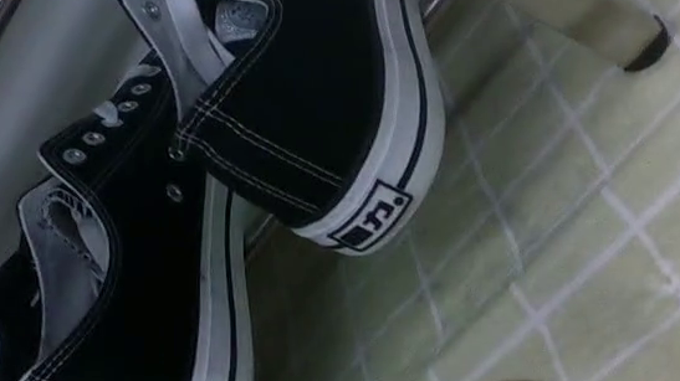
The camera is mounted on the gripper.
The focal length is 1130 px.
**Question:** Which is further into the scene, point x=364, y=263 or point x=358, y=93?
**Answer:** point x=364, y=263

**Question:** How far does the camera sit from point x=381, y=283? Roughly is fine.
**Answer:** 54 cm

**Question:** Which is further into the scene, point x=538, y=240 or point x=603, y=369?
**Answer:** point x=538, y=240

